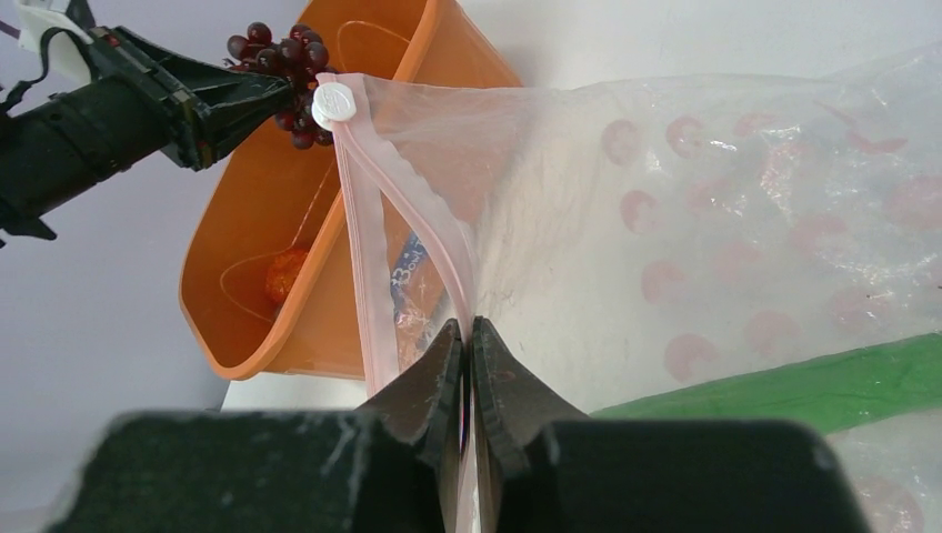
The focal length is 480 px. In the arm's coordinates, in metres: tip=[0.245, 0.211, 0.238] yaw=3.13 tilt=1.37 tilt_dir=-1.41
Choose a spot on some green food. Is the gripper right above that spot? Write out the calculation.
Green food: at (849, 389)
Spot straight below the gripper: (675, 398)
Offset right in the image ≈ 0.082 m
Offset up in the image ≈ -0.002 m
Image right, in the arm's axes = (cos(yaw), sin(yaw)) = (cos(3.13), sin(3.13)) = (-1.000, 0.012)
Image up, in the arm's axes = (-sin(yaw), cos(yaw)) = (-0.012, -1.000)
Move = offset right * image right + offset up * image up = 0.082 * (-1.000, 0.012) + (-0.002) * (-0.012, -1.000) = (-0.082, 0.003) m
Target = tip + move = (0.245, 0.211) + (-0.082, 0.003) = (0.163, 0.214) m
Distance to move = sqrt((-0.082)^2 + 0.003^2) = 0.082 m
Lined up (within 0.02 m)? 0.082 >= 0.02, so no
